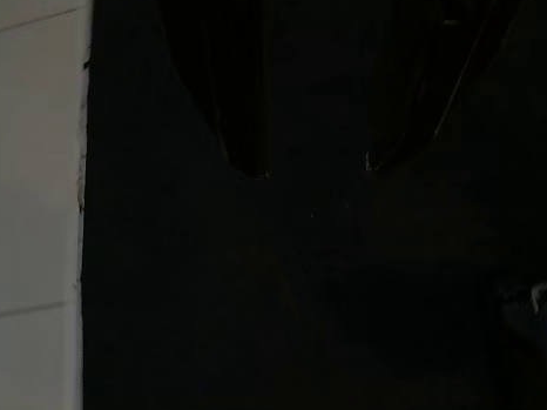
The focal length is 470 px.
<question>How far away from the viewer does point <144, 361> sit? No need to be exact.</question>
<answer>24 inches</answer>
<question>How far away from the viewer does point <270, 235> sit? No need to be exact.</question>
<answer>25 inches</answer>
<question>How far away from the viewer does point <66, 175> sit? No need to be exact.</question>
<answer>31 inches</answer>
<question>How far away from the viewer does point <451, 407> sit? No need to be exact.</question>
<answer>20 inches</answer>
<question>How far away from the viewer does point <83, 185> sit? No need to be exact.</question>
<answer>30 inches</answer>
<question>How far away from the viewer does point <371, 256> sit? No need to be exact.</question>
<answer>23 inches</answer>
